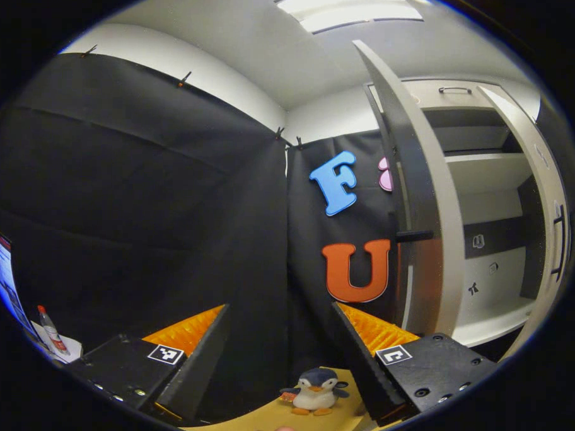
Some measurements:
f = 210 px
1. I want to know how far the point at (x=227, y=110) is from the camera.
Options: 75.3 cm | 253.3 cm | 41.1 cm | 138.1 cm
75.3 cm
2. At what distance from the camera does the point at (x=279, y=70) appear?
Options: 126.1 cm | 235.3 cm
126.1 cm
3. What depth does the camera see the point at (x=249, y=176) at?
Options: 84.3 cm | 153.4 cm
84.3 cm
4. The point at (x=351, y=226) vs the point at (x=162, y=85): is the first one farther from the camera?
Options: No | Yes
Yes
5. camera to the point at (x=261, y=203) distance pls
Options: 88.4 cm | 42.5 cm
88.4 cm
6. If I'm looking through this camera, how far away is the point at (x=280, y=296)?
Options: 87.2 cm | 169.6 cm
87.2 cm
